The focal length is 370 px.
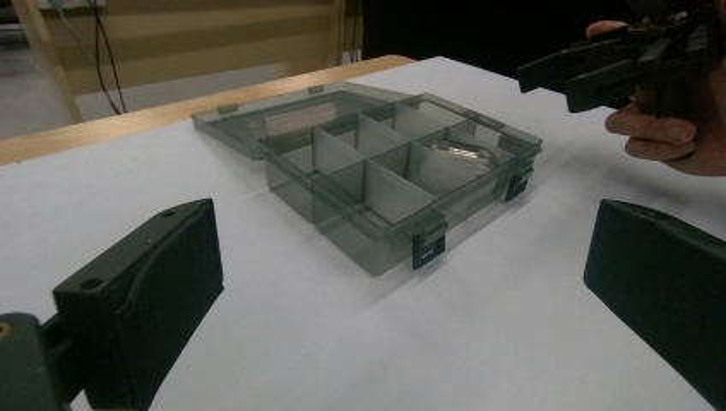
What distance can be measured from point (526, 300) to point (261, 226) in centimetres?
17.8

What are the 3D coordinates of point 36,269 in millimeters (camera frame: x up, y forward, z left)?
(-38, 215, 190)

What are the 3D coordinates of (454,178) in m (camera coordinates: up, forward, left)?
(0.019, 0.273, -0.069)

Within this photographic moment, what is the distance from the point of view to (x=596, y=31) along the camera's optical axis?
33.2cm

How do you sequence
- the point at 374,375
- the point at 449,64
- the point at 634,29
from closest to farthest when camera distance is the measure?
the point at 374,375 → the point at 634,29 → the point at 449,64

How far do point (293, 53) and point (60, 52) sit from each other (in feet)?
2.740

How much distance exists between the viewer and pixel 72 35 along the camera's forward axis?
1.158 metres

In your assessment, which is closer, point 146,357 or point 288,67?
point 146,357

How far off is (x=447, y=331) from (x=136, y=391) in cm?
17.0

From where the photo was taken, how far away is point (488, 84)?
53.8 cm

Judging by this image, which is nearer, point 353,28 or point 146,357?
point 146,357

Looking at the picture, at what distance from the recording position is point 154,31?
128.4 centimetres

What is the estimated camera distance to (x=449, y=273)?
236mm

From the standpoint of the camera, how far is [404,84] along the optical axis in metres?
0.518

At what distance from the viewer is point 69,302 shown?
0.051m

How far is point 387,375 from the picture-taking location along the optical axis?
0.588ft

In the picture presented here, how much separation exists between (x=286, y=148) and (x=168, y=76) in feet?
4.436
